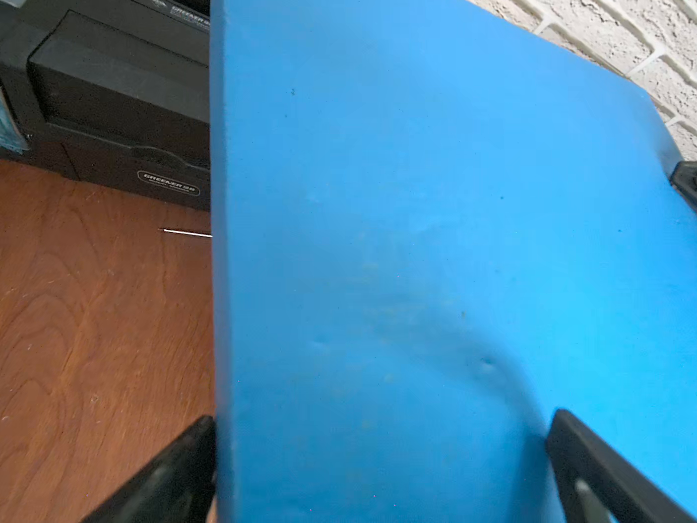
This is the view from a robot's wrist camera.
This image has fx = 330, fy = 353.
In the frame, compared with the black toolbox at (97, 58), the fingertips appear lower.
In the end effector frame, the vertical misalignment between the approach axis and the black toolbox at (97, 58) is 0.084 m up.
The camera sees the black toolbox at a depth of 0.266 m.
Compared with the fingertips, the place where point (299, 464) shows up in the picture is lower.
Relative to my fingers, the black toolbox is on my left.
